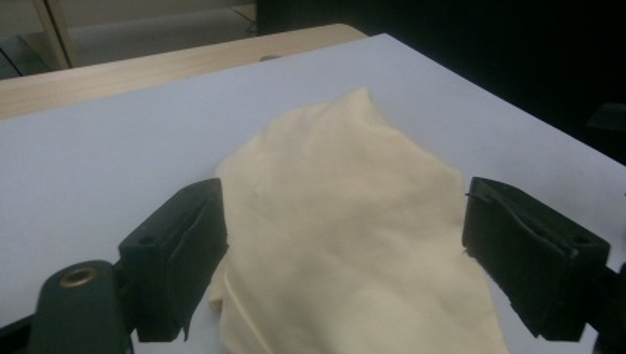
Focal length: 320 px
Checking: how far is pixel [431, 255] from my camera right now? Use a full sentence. From the lens, pixel [431, 255] is about 6.7 in away.
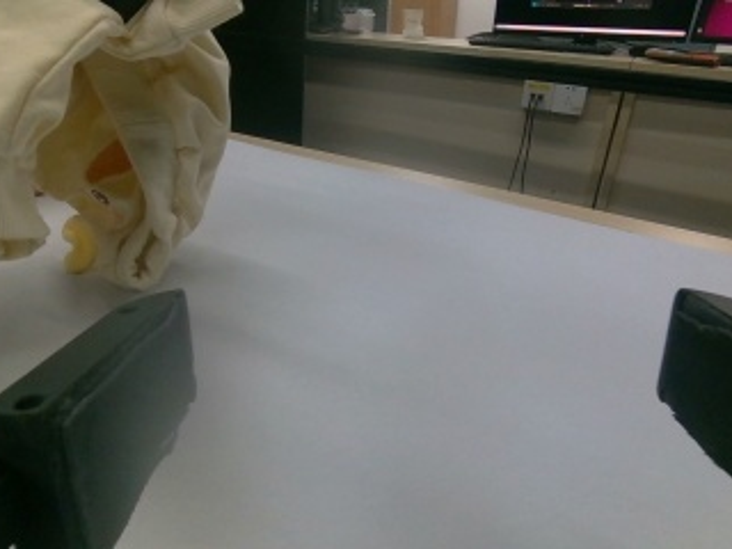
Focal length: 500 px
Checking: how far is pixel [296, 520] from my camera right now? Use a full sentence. From the lens, pixel [296, 520] is about 6.7 in away.
